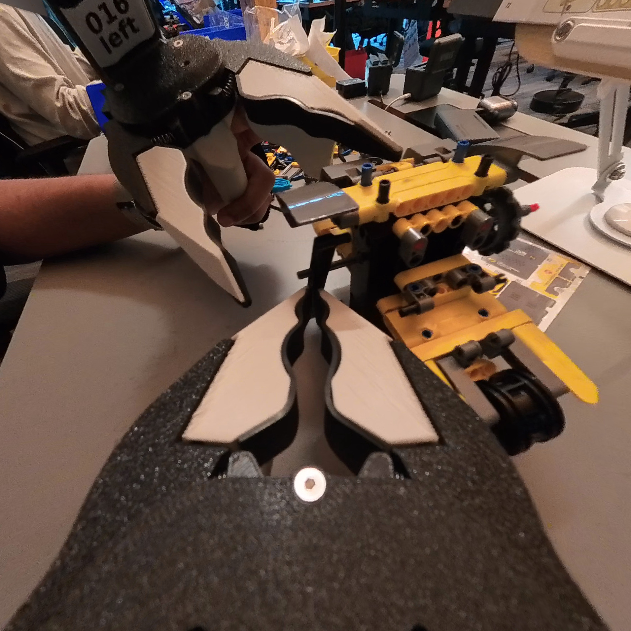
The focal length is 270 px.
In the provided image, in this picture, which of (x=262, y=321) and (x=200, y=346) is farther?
(x=200, y=346)

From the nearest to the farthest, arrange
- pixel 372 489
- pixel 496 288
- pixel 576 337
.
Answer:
1. pixel 372 489
2. pixel 576 337
3. pixel 496 288

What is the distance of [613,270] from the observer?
0.229m

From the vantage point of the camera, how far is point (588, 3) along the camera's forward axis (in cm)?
18.9

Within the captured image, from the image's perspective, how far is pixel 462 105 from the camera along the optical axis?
1.691ft

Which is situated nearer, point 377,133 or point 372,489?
point 372,489

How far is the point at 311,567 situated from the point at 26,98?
130.2 centimetres

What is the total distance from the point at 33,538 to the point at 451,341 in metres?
0.248

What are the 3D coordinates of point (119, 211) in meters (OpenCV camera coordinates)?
(-0.200, -0.106, 0.270)

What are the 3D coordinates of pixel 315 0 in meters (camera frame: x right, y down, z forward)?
(0.001, -3.691, 3.106)

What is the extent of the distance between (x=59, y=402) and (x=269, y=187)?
22.9 cm

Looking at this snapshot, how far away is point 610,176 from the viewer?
0.934ft

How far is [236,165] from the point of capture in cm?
18.1

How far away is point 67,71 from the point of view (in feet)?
2.780

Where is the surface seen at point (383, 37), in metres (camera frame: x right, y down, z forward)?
(0.899, -3.685, 3.521)

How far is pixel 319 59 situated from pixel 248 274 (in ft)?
2.277

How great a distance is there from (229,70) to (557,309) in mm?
285

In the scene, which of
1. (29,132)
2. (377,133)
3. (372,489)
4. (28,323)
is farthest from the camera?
(29,132)

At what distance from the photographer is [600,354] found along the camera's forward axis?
18.8cm

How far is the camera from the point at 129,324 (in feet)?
0.792

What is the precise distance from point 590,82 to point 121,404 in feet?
14.250

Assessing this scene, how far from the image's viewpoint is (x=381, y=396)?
0.246 ft

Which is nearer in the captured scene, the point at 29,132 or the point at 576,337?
the point at 576,337
